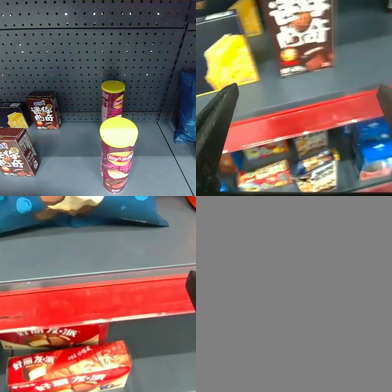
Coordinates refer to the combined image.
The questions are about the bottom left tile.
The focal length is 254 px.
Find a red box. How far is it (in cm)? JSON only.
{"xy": [69, 370], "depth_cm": 47.2}
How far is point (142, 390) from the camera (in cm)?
53.7
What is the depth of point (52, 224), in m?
0.275
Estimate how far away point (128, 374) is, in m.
0.555
